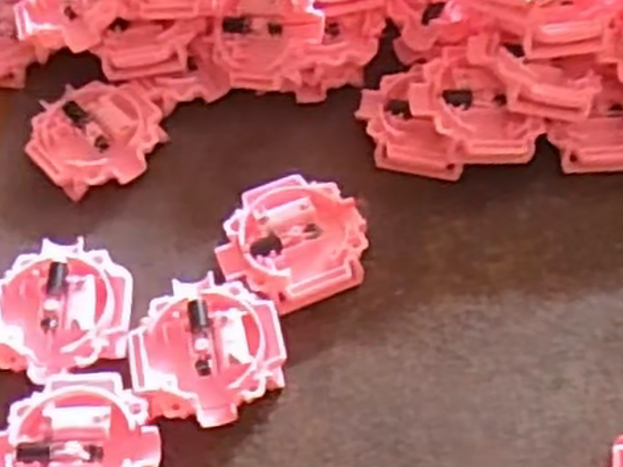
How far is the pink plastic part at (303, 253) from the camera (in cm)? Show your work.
Edge pixels: (216, 247), (367, 247)
Real size ≈ 5.7 cm
Size in the image = 367 - 216 = 151 px
Focal length ≈ 910 px
Distance = focal length × real size / size in the image = 910 × 5.7 / 151 = 34.4 cm
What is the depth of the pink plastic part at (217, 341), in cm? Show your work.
Edge pixels: (128, 350), (286, 350)
Real size ≈ 5.6 cm
Size in the image = 286 - 128 = 158 px
Distance = focal length × real size / size in the image = 910 × 5.6 / 158 = 32.3 cm
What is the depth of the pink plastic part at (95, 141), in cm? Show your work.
Edge pixels: (27, 141), (165, 141)
Real size ≈ 5.8 cm
Size in the image = 165 - 27 = 138 px
Distance = focal length × real size / size in the image = 910 × 5.8 / 138 = 38.2 cm
